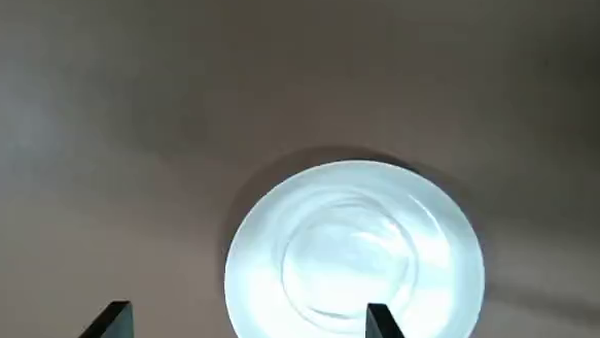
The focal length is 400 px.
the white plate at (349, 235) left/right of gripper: Right.
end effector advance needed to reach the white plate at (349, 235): 144 mm.
